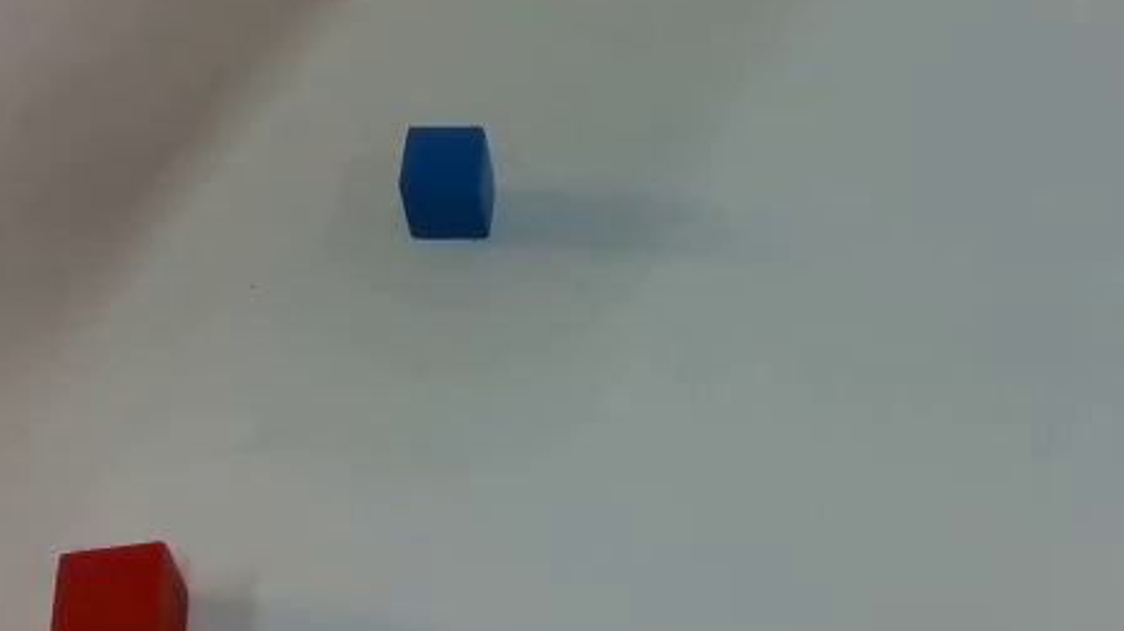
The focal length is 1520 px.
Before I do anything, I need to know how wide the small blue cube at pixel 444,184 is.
~3.4cm
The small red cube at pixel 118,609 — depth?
~42.1cm
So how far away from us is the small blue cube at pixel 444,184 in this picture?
~52.8cm
